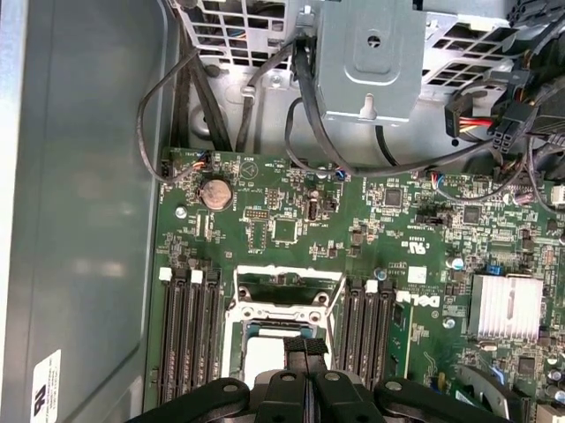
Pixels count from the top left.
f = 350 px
is pixel (476, 230) nearer to camera compared to pixel (26, 297)
(Y/N)
=> N
camera distance: pixel (405, 33) less than pixel (516, 293)? (Y/N)
=> Y
How much distance separates the camera from pixel (8, 327)?
=> In this image, the depth of pixel (8, 327) is roughly 4 inches.
Say the depth of pixel (18, 394).
=> The z-distance from the camera to pixel (18, 394) is 5 inches.
I'd like the distance from the camera to pixel (305, 301).
=> The picture puts pixel (305, 301) at a depth of 10 inches.
